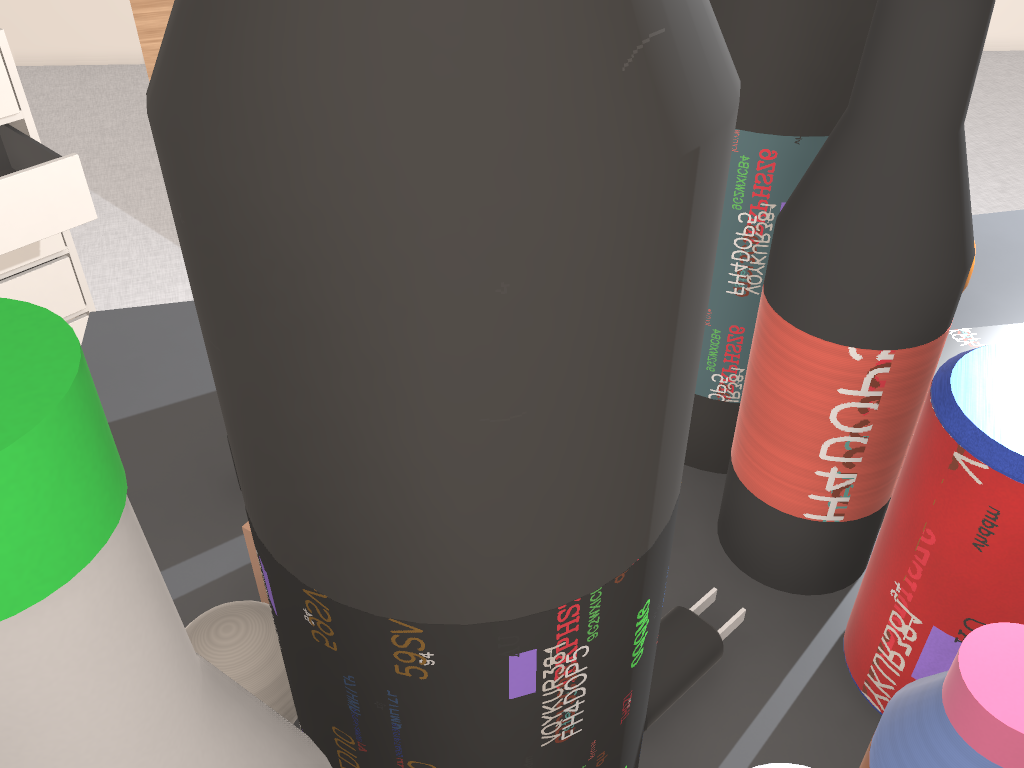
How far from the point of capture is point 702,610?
34.2 cm

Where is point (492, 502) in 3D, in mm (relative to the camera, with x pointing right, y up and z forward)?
(-3, -18, 139)

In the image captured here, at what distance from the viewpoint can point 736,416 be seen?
388 millimetres

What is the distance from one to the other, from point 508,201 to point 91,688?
0.226ft

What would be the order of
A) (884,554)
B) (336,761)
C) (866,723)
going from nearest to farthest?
(336,761), (884,554), (866,723)

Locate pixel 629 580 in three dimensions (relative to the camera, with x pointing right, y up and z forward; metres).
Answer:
(0.021, -0.035, 0.168)

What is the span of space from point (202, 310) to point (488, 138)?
0.190 ft

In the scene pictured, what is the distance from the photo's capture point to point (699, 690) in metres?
0.323

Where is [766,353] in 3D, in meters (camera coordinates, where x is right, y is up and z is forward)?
(0.085, 0.010, 0.312)

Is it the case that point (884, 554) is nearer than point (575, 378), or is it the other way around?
point (575, 378)

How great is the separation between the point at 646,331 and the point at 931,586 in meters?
0.186

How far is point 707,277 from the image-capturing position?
14.5cm

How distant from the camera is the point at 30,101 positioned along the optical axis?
314.7 centimetres

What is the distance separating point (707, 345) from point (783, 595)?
100mm

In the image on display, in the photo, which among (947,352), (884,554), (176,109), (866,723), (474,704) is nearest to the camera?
(176,109)

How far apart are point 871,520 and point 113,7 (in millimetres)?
3613

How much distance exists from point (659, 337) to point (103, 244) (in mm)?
2514

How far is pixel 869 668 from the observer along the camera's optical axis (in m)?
0.310

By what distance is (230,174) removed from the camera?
114 millimetres

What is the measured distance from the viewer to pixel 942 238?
0.880 ft

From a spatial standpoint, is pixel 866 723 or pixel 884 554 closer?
pixel 884 554

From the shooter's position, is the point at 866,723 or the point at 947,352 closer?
the point at 866,723

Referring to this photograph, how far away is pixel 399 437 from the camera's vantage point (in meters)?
0.131
